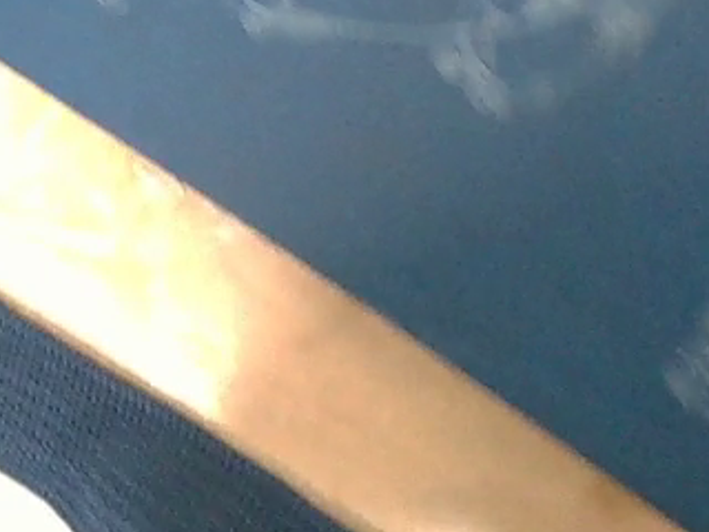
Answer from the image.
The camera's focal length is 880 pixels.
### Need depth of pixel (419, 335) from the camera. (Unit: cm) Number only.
8.7

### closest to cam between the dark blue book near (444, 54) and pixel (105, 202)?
dark blue book near (444, 54)

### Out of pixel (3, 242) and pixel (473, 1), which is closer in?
pixel (473, 1)

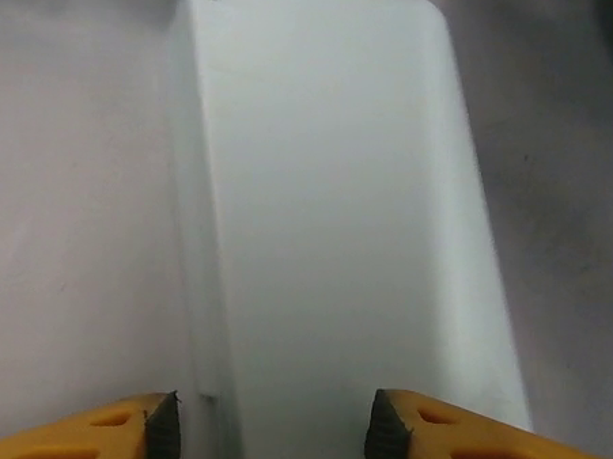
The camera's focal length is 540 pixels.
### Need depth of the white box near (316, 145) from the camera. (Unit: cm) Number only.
10.7

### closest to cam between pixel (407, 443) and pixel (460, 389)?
pixel (407, 443)

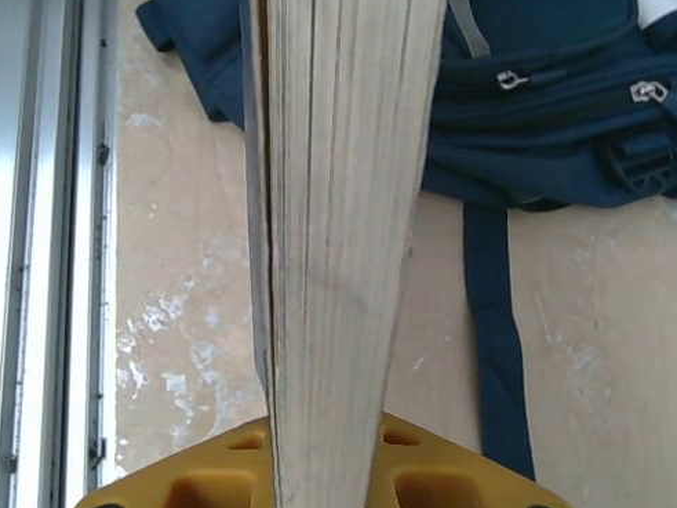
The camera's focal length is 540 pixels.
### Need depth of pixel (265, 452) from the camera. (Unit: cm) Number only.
7.6

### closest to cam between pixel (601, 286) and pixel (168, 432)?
pixel (168, 432)

